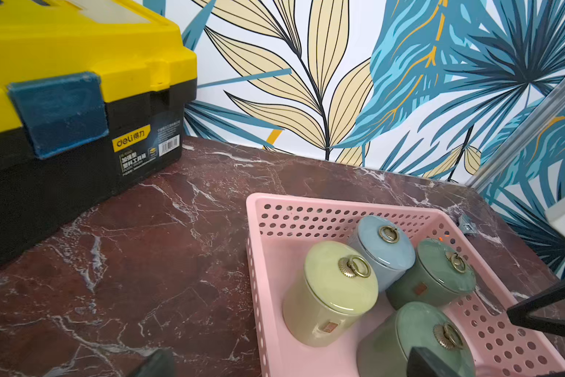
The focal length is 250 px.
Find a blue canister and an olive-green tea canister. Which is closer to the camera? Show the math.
Blue canister: at (382, 243), depth ≈ 29.2 cm
Olive-green tea canister: at (333, 292), depth ≈ 22.9 cm
Compare the depths: 22.9 < 29.2
Answer: olive-green tea canister
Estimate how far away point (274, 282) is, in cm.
31.8
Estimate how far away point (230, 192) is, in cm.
40.5
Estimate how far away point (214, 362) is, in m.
0.24
